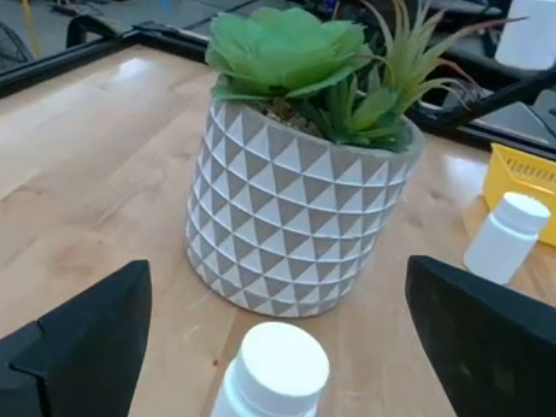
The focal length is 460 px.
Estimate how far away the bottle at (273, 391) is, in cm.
18.2
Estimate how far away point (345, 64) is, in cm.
24.6
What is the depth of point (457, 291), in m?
0.085
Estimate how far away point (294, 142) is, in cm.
23.3
